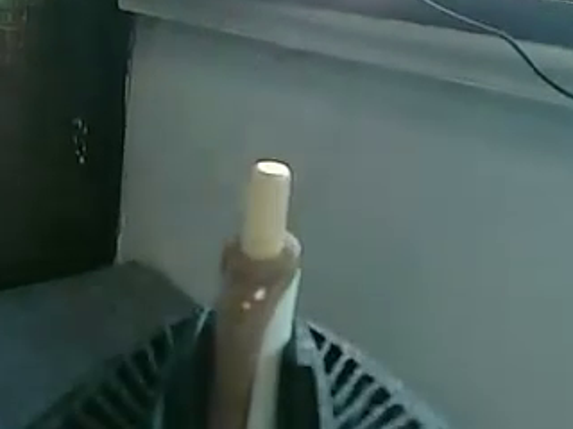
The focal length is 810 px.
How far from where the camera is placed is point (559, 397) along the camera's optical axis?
479mm

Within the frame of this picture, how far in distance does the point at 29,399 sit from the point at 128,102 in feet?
1.02

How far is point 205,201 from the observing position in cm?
68.3

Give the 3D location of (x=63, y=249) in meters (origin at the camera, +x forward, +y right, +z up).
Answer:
(0.759, -0.208, -0.032)

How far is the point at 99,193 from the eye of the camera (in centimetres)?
76.5

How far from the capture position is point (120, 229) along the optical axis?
785 millimetres

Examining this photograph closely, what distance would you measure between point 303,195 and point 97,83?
0.819 ft

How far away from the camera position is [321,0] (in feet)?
1.70

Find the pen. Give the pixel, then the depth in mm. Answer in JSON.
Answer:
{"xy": [242, 361], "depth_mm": 121}

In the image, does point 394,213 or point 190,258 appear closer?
point 394,213

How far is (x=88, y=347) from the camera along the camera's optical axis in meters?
0.60

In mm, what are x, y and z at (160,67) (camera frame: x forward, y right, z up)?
(698, -110, 128)

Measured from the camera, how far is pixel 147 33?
70.1cm

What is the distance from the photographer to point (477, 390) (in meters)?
0.52

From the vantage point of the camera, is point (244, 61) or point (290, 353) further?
point (244, 61)

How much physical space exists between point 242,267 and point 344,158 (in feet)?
1.49

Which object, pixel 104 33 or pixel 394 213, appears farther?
pixel 104 33
